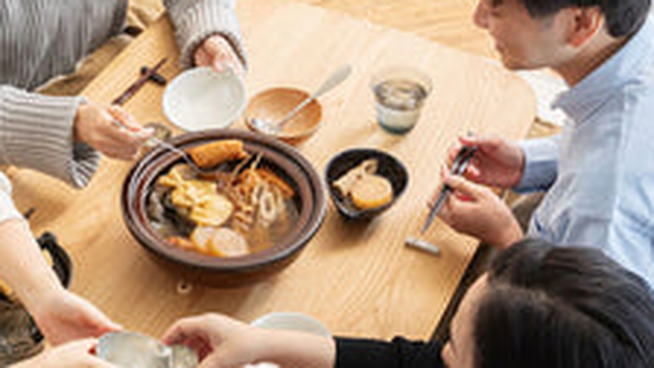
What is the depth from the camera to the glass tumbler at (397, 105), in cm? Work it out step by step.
Edge pixels: (401, 66), (401, 136)
Real size parallel to the image plane ≈ 11.0 cm
Size in pixels = 136 - 66 = 70 px
Focal length ≈ 1210 px
Distance from the camera = focal length · real size / size in pixels = 1210 · 11.0 / 70 = 190.1 cm
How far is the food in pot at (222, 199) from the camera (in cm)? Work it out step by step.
Edge pixels: (144, 206), (298, 207)
Real size parallel to the image plane ≈ 22.2 cm
Size in pixels = √((298 - 144)² + (207 - 206)²) = 154 px
Distance from the camera = focal length · real size / size in pixels = 1210 · 22.2 / 154 = 174.4 cm
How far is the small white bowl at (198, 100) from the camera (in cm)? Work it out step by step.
Edge pixels: (161, 100), (246, 100)
Real size parallel to the image plane ≈ 13.7 cm
Size in pixels = 246 - 161 = 85 px
Distance from the camera = focal length · real size / size in pixels = 1210 · 13.7 / 85 = 195.0 cm
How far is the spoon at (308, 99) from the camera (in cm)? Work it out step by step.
Edge pixels: (250, 128), (352, 70)
Real size parallel to the image plane ≈ 18.8 cm
Size in pixels = √((352 - 250)² + (128 - 70)²) = 117 px
Distance from the camera = focal length · real size / size in pixels = 1210 · 18.8 / 117 = 194.4 cm
